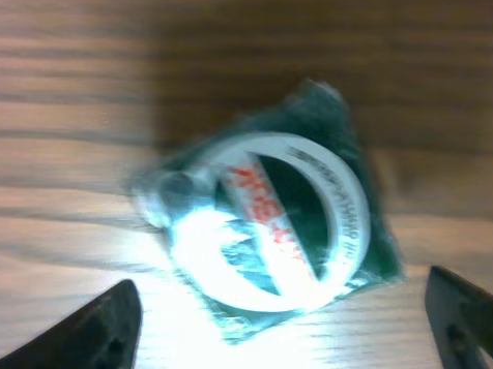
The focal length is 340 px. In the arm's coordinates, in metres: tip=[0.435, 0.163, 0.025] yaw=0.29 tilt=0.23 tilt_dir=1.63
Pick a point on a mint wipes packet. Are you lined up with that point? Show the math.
Mint wipes packet: pixel (261, 200)
Going straight down, the gripper lands at: (272, 300)
Gap right in the image ≈ -0.003 m
Gap up in the image ≈ 0.030 m
Image right, in the arm's axes = (cos(yaw), sin(yaw)) = (cos(0.29), sin(0.29)) = (0.958, 0.286)
Image up, in the arm's axes = (-sin(yaw), cos(yaw)) = (-0.286, 0.958)
Move = gap right × image right + gap up × image up = -0.003 × (0.958, 0.286) + 0.030 × (-0.286, 0.958) = (-0.011, 0.028) m
New position = tip + move = (0.435, 0.163) + (-0.011, 0.028) = (0.424, 0.191) m
Distance to move = √((-0.011)² + 0.028²) = 0.030 m
Lined up (within 0.02 m)? 0.030 ≥ 0.02, so no
